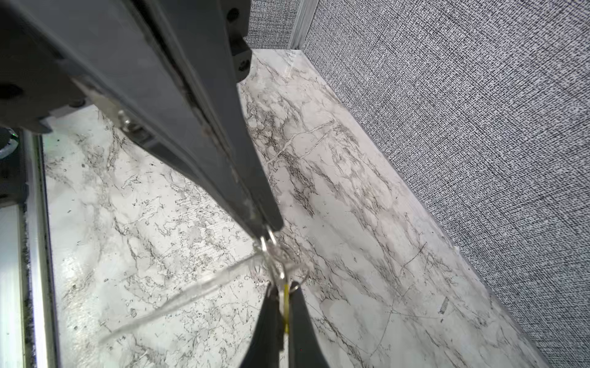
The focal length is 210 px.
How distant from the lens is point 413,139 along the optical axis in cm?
57.3

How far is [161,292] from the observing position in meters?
0.288

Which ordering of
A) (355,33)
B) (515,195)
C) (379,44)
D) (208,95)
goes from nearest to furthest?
(208,95) → (515,195) → (379,44) → (355,33)

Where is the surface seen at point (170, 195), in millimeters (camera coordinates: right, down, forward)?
(-200, 31, 359)

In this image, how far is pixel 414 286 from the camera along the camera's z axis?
1.376 feet

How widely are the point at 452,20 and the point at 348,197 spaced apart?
0.425 meters

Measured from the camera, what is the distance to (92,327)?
251 mm

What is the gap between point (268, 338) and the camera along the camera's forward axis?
63 millimetres

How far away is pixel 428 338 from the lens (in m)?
0.374

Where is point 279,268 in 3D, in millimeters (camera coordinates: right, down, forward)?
(-3, 41, 98)

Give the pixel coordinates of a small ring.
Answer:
[266,247]

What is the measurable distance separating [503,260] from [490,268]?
3.4cm

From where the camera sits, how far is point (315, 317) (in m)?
0.334

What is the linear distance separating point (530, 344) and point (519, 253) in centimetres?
17.6

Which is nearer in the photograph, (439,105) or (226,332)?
(226,332)

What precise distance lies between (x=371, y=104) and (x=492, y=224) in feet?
1.362

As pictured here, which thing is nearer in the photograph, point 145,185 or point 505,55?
point 145,185

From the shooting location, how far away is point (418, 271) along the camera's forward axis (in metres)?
0.442
